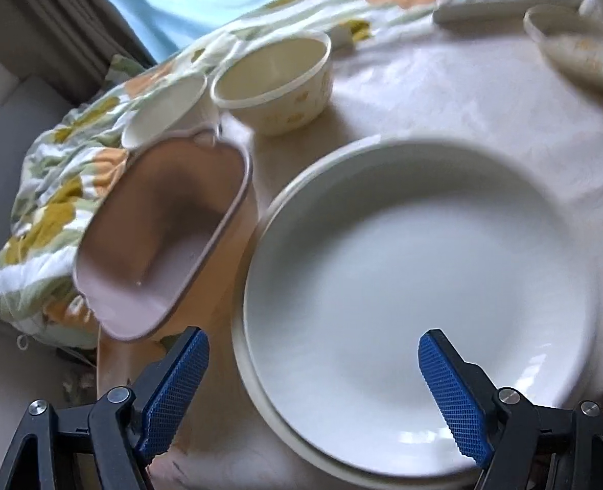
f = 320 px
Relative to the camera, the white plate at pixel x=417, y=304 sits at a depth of 7 inches.
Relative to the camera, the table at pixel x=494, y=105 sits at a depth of 9 inches.
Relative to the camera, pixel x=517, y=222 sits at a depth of 6 inches.
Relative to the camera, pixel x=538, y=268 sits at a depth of 5 inches.
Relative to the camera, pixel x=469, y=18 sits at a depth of 11 inches.
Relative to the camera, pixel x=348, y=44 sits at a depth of 12 inches.
